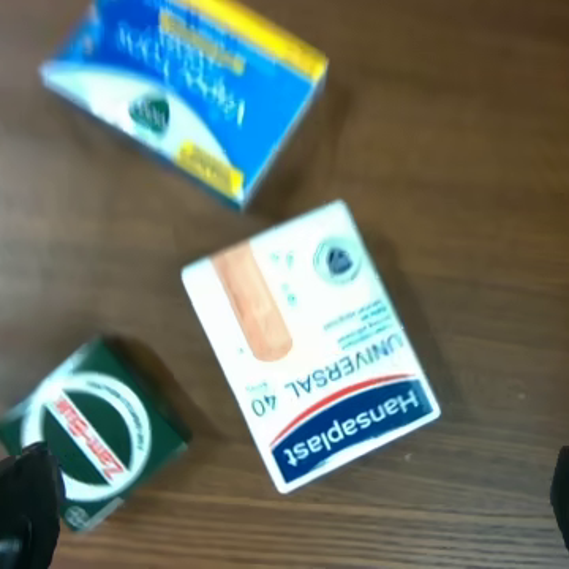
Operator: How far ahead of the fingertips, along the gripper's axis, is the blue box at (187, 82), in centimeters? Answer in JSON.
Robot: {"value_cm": 19.1}
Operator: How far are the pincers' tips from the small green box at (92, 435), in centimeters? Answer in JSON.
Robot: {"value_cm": 17.1}
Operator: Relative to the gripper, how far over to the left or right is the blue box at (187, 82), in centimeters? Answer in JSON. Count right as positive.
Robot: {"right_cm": -6.5}
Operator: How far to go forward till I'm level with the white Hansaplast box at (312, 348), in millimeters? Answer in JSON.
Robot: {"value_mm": 123}
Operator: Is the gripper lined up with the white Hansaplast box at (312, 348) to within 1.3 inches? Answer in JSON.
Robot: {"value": false}
